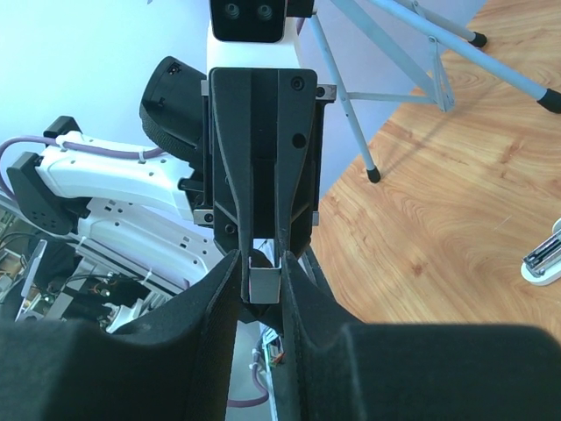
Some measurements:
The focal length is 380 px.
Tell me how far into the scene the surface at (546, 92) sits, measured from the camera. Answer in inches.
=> It's roughly 15.7 inches from the lens.
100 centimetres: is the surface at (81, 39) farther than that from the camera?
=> no
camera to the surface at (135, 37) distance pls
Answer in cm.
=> It's 66.3 centimetres away.
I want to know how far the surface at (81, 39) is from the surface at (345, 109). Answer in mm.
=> They're about 481 millimetres apart.
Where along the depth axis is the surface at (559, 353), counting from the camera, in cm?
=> The surface at (559, 353) sits about 3.3 centimetres away.
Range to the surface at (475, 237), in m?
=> Estimated at 0.403 metres.
